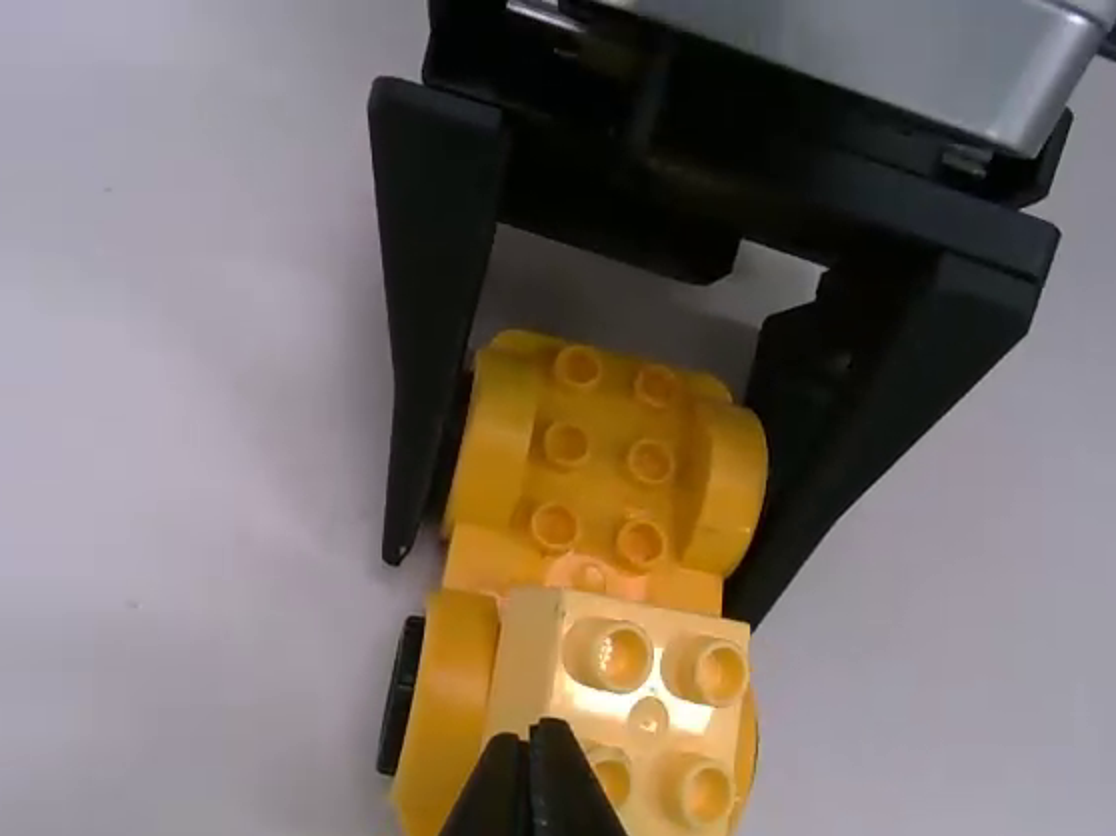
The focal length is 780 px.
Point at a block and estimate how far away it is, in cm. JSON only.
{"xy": [651, 681], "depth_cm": 11.0}
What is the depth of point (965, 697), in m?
0.172
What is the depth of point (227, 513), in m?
0.151
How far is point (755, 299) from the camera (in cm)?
19.5
